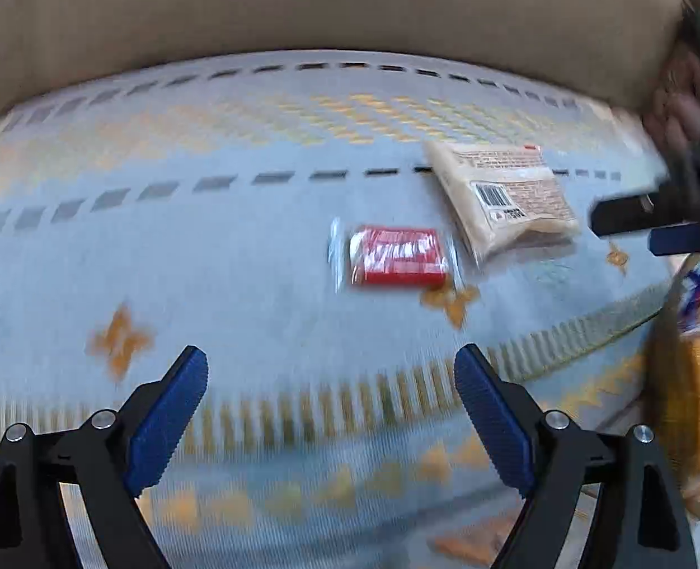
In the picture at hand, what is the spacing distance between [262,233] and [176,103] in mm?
150

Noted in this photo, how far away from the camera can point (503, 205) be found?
20.9 centimetres

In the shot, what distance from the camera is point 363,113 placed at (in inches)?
10.18

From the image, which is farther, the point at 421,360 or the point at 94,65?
the point at 94,65

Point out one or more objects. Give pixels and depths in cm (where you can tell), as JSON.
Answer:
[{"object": "golden basket", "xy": [665, 402]}, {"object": "patterned blue cloth", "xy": [227, 245], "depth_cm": 19.4}, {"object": "small red snack packet", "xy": [398, 257], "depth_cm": 19.8}, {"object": "larger beige wrapped snack", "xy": [503, 198], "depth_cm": 21.1}]

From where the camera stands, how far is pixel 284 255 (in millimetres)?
197

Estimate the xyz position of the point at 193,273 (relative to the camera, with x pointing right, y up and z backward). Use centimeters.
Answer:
(-8.9, 0.5, -18.3)

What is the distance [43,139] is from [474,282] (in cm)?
37.3

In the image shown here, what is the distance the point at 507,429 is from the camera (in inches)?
2.99

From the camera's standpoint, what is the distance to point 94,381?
14.5 cm

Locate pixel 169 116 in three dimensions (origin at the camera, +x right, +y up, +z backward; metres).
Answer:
(-0.143, 0.133, -0.224)

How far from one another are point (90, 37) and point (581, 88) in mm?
632

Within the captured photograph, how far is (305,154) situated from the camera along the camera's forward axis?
0.759 feet

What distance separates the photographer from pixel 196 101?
233mm

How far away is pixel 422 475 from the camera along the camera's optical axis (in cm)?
16.0

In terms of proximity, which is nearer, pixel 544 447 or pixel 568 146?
pixel 544 447

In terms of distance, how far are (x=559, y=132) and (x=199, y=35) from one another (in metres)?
0.39

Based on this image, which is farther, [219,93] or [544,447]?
[219,93]
